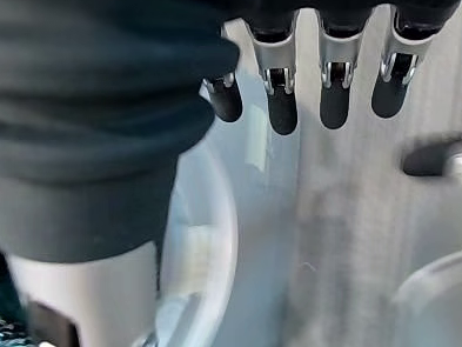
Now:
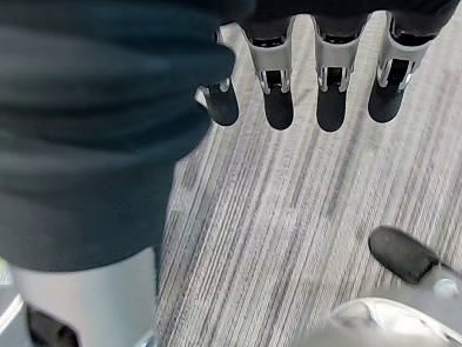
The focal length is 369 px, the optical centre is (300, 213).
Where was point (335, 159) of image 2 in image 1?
[450, 94]
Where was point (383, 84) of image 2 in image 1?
on the gripper
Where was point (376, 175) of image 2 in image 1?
out of view
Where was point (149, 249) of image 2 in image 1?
on the gripper
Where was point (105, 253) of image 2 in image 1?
on the gripper
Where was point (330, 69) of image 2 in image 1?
on the gripper
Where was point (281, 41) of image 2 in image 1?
on the gripper
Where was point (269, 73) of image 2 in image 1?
on the gripper
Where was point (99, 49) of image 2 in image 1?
on the gripper
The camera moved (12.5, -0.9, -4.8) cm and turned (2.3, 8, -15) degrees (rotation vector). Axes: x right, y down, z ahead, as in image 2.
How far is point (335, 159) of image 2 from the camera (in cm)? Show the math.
Match in image 1: (450, 94)
Lens distortion: small
With the camera's turn undone = (450, 94) rotated by (-2.3, -8, 15) degrees = (414, 149)
Shift in x = 414 − 335 = 79 px
Pixels from centre = 414 − 300 = 114 px
Depth = (focal length × move right − pixels from centre × move ahead) / shift = (369 × 12.5 − 114 × (-4.8)) / 79 = (4612.5 − (-547.2)) / 79 = 5159.7 / 79 = 65.3 cm
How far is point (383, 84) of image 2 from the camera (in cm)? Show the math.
Match in image 1: it moves with the camera, so can't triangulate
Estimated depth ≈ 15.3 cm
